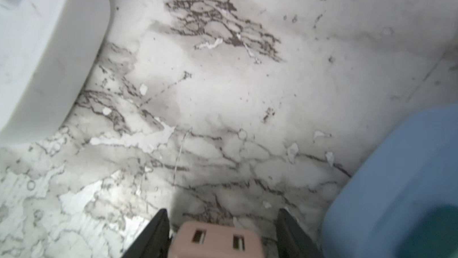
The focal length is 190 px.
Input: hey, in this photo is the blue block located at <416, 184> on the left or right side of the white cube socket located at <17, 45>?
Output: Right.
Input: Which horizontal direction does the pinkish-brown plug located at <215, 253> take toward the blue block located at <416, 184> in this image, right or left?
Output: Right.
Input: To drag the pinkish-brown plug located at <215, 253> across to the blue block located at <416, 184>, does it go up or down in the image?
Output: Up.
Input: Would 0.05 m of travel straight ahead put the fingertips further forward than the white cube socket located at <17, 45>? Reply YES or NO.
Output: YES.
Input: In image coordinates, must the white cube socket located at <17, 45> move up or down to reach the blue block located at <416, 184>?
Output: Down.
